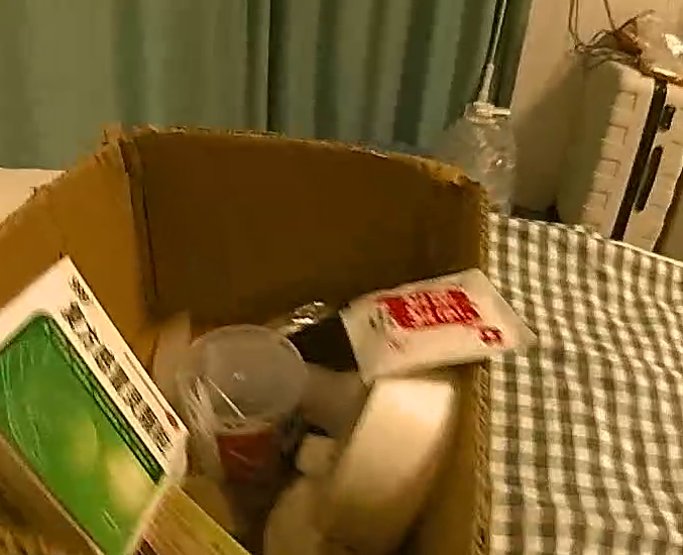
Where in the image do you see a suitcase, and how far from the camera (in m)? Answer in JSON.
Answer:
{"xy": [628, 152], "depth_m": 1.624}

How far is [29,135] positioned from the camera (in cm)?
97.6

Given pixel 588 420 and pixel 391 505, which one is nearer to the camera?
pixel 391 505

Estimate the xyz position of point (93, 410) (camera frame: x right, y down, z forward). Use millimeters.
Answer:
(-82, 41, 189)

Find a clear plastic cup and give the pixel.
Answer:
[244,379]

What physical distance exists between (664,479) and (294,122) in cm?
202.0

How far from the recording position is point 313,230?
33.8 centimetres

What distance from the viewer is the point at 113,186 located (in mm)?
345

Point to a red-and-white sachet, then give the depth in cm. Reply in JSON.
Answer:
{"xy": [436, 324], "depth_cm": 21.9}

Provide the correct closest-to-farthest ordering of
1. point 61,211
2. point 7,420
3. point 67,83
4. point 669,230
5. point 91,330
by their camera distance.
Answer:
point 7,420 < point 91,330 < point 61,211 < point 67,83 < point 669,230

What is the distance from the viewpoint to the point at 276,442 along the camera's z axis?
10.70 inches

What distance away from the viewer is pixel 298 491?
0.247 metres

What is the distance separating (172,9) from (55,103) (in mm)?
525

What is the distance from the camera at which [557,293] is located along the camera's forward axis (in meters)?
0.489

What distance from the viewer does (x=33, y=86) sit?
3.124 feet

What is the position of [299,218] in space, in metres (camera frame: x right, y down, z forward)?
(-0.023, -0.032, 0.337)

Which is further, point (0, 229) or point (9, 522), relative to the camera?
point (0, 229)

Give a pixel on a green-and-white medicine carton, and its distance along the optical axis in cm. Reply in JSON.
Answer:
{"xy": [68, 410], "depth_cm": 18.0}

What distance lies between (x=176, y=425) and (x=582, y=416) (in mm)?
276

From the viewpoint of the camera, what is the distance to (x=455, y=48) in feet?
6.594

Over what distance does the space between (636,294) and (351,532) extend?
39.3 cm
